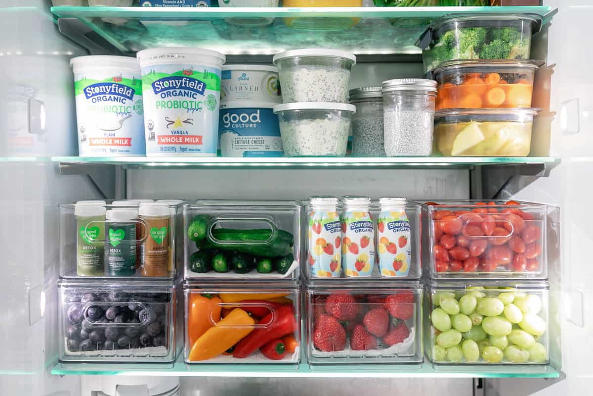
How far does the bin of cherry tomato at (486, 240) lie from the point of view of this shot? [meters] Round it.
1.07
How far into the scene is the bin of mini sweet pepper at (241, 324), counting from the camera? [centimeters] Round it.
107
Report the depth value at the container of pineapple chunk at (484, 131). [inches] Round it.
42
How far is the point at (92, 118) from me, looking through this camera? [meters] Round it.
1.08
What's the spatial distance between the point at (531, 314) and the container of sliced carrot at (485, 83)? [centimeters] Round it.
32
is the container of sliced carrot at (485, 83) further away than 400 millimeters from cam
Yes.
